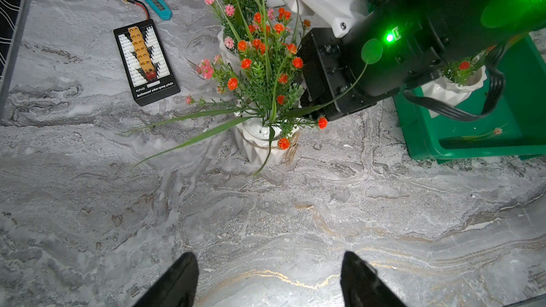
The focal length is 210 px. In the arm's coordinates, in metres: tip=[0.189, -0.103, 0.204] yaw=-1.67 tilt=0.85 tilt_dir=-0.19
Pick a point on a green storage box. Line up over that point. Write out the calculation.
Green storage box: at (489, 148)
Spot straight below the gripper: (256, 247)
Gap right in the image ~ 0.313 m
Gap up in the image ~ 0.116 m
Image right, in the arm's axes = (cos(yaw), sin(yaw)) = (cos(-1.67), sin(-1.67)) = (-0.099, -0.995)
Image up, in the arm's axes = (-sin(yaw), cos(yaw)) = (0.995, -0.099)
Move = gap right * image right + gap up * image up = 0.313 * (-0.099, -0.995) + 0.116 * (0.995, -0.099) = (0.084, -0.323) m
Target = tip + move = (0.189, -0.103) + (0.084, -0.323) = (0.273, -0.426) m
Length of the move = sqrt(0.084**2 + (-0.323)**2) = 0.334 m
Lined up already (within 0.02 m)? 0.334 >= 0.02, so no
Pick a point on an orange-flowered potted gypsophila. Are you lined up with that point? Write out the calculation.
Orange-flowered potted gypsophila: at (266, 72)
Spot straight below the gripper: (256, 247)
Gap right in the image ~ 0.001 m
Gap up in the image ~ 0.138 m
Image right, in the arm's axes = (cos(yaw), sin(yaw)) = (cos(-1.67), sin(-1.67)) = (-0.099, -0.995)
Image up, in the arm's axes = (-sin(yaw), cos(yaw)) = (0.995, -0.099)
Move = gap right * image right + gap up * image up = 0.001 * (-0.099, -0.995) + 0.138 * (0.995, -0.099) = (0.137, -0.015) m
Target = tip + move = (0.189, -0.103) + (0.137, -0.015) = (0.326, -0.118) m
Length of the move = sqrt(0.137**2 + (-0.015)**2) = 0.138 m
Lined up (within 0.02 m)? 0.138 >= 0.02, so no
